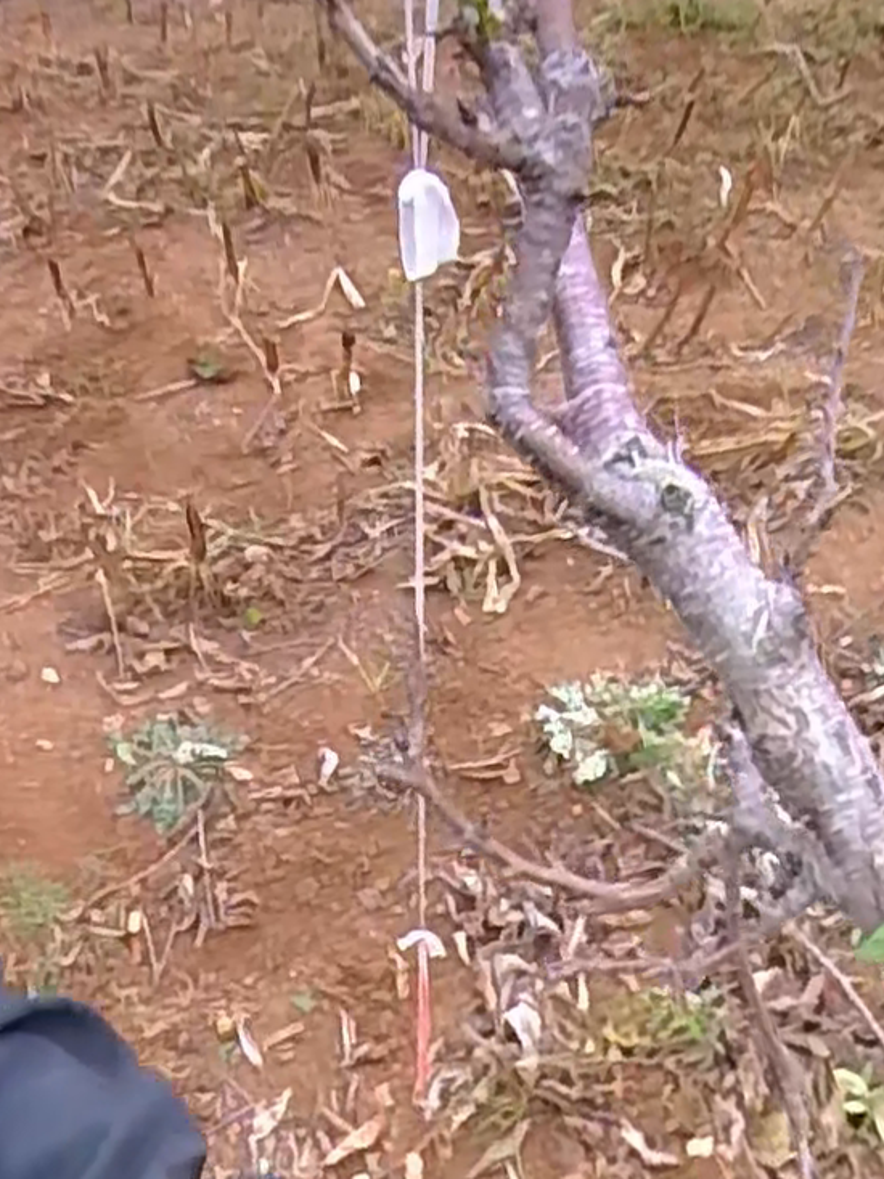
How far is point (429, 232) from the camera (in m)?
0.841
